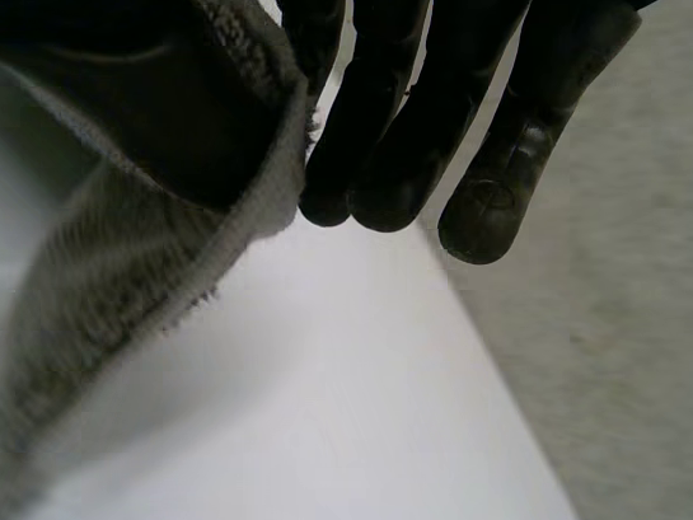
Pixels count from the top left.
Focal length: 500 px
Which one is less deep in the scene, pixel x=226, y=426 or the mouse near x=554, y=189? not in view
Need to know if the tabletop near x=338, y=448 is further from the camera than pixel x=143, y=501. yes
